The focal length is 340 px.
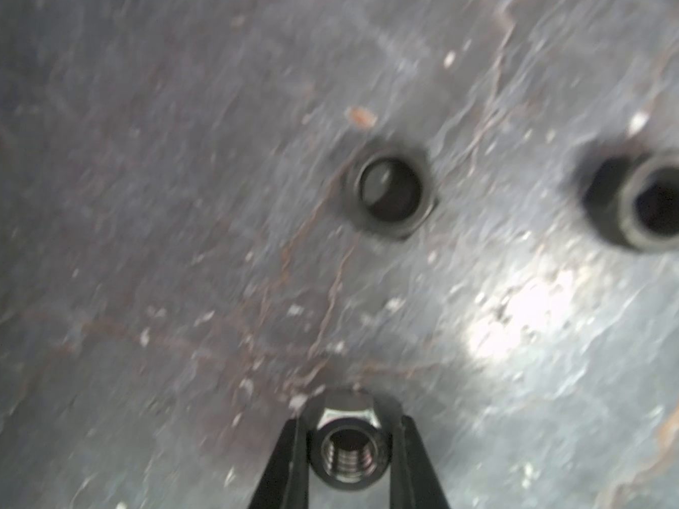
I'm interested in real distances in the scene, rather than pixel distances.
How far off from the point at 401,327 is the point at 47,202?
10.5 cm

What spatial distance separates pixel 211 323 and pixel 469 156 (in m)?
0.082

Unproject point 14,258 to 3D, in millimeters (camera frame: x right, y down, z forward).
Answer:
(-95, 1, 102)

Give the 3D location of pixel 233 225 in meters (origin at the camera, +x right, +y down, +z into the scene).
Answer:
(-0.029, -0.007, 0.093)

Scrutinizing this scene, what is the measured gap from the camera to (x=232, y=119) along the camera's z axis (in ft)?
0.289

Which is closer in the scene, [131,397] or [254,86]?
[254,86]

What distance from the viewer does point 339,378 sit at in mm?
98

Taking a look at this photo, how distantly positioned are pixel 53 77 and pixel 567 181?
13.6 centimetres

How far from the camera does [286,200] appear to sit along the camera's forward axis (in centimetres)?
9.0

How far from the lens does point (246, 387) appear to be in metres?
0.101

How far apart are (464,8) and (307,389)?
0.331 feet

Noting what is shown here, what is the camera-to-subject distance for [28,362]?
4.24 inches

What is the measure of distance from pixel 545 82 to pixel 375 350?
0.076m

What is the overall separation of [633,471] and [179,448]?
0.434ft

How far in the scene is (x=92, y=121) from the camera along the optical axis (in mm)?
92

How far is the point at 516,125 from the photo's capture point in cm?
8.1

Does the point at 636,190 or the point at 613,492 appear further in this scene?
the point at 613,492

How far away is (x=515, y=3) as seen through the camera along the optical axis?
0.076 metres

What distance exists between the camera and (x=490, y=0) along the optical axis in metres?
0.077

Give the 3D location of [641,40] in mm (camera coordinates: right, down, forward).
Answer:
(70, -46, 75)

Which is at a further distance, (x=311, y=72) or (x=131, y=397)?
(x=131, y=397)
